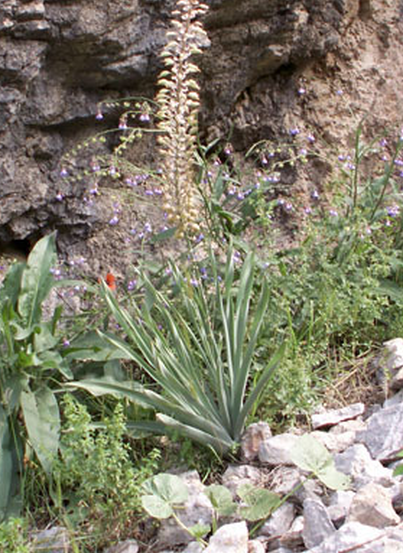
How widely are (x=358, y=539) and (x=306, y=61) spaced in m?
2.83

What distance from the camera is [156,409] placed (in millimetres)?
3166

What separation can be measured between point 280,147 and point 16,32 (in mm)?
1298

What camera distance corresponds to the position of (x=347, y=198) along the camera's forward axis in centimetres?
436

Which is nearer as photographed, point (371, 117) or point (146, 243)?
point (146, 243)

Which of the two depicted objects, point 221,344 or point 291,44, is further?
point 291,44

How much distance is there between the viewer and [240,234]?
3941mm

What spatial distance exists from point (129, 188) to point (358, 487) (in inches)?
77.2

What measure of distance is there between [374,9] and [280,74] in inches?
24.6

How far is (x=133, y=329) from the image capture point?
10.3ft

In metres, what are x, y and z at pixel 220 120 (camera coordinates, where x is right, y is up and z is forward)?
(0.09, 0.76, 4.57)

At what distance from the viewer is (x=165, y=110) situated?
9.51 ft

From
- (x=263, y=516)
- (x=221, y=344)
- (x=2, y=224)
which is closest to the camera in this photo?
(x=263, y=516)

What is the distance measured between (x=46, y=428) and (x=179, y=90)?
1180 mm

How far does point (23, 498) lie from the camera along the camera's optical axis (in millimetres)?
3074

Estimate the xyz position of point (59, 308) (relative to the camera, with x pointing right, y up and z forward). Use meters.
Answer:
(-0.51, -0.11, 3.43)

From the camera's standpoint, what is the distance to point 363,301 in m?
3.54

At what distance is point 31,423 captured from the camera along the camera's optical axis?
3.11 meters

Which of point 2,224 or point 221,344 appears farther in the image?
point 2,224

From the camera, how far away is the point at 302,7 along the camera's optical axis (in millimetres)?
4431

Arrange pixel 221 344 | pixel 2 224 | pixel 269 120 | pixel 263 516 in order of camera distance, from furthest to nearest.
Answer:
pixel 269 120
pixel 2 224
pixel 221 344
pixel 263 516

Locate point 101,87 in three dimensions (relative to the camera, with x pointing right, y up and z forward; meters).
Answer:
(-0.44, 0.83, 4.11)

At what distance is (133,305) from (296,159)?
1.37 meters
